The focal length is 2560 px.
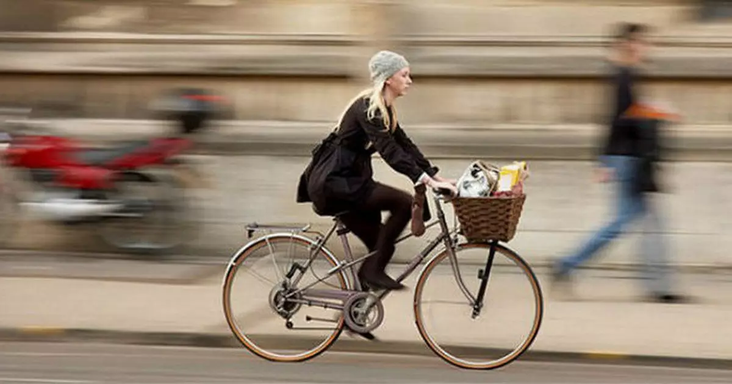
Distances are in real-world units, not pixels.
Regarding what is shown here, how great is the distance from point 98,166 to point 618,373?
6636mm

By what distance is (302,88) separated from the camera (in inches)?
789

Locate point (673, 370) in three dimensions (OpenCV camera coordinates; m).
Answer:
(1.61, 0.93, 13.34)

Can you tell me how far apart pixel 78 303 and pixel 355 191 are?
4.01 metres

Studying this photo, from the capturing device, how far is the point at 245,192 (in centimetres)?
1992

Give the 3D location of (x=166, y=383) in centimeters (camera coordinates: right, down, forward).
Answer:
(-96, 92, 1227)

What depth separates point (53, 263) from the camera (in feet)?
63.3

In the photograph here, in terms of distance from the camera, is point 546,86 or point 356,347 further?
point 546,86

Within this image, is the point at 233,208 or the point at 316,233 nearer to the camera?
the point at 316,233

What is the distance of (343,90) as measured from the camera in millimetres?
19953

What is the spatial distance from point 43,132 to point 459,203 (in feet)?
25.9

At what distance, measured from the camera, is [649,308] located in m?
15.9

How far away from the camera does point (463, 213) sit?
39.8 ft

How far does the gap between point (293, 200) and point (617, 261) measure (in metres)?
2.64

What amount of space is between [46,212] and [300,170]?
6.74 feet

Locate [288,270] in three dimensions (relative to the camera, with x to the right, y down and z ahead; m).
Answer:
(-0.40, 0.40, 13.07)

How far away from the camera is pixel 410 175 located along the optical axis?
12.2 metres

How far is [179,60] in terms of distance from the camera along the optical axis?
20.3m

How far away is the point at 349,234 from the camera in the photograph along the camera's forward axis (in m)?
13.2

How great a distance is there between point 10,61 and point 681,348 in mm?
8497

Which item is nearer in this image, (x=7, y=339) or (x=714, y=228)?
(x=7, y=339)
